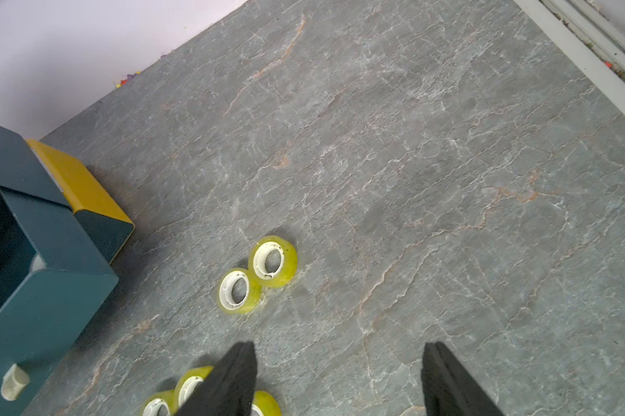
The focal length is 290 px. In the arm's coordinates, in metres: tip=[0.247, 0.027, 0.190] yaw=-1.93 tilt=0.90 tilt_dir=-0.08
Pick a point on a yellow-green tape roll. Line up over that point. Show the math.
Yellow-green tape roll: at (270, 244)
Where the gripper would land: (402, 339)
Gap right in the image ≈ -0.128 m
Gap up in the image ≈ 0.082 m
Image right, in the arm's axes = (cos(yaw), sin(yaw)) = (cos(-1.93), sin(-1.93)) = (-0.352, -0.936)
Image up, in the arm's axes = (-sin(yaw), cos(yaw)) = (0.936, -0.352)
Move = gap right × image right + gap up × image up = -0.128 × (-0.352, -0.936) + 0.082 × (0.936, -0.352) = (0.122, 0.091) m
Target = tip + move = (0.247, 0.027) + (0.122, 0.091) = (0.369, 0.118) m
Length of the move = √(0.122² + 0.091²) = 0.152 m
Lined up before moving (within 0.02 m)? 0.152 ≥ 0.02, so no
